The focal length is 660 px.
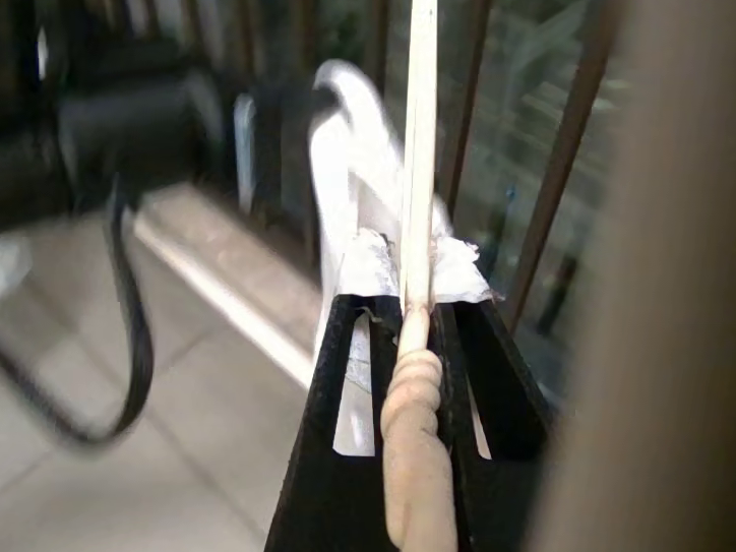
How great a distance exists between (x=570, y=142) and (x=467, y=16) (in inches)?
6.52

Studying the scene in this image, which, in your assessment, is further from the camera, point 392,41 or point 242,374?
point 242,374

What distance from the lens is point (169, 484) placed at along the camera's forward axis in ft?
4.21

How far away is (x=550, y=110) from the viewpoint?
0.68 metres

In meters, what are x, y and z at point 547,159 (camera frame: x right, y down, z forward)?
(0.191, -0.125, 0.719)

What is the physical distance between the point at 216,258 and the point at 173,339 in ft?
1.01

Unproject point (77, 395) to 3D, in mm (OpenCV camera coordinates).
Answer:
(-633, 262, 1418)

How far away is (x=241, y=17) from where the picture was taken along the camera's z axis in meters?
0.97

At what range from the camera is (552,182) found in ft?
2.37

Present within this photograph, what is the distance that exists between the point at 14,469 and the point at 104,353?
299 mm

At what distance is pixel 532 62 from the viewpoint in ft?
2.17

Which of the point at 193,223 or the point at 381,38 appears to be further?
the point at 193,223

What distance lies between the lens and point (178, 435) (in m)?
1.35

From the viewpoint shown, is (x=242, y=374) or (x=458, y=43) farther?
(x=242, y=374)

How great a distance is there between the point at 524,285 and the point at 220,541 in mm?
760

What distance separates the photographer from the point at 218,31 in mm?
1050

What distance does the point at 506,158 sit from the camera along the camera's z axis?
76.2cm

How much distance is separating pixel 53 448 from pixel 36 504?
0.12m

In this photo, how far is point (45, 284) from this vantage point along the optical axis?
1626 mm

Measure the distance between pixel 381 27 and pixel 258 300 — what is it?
0.61m

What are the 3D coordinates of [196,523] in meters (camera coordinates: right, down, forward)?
(-0.325, 0.466, 1.232)
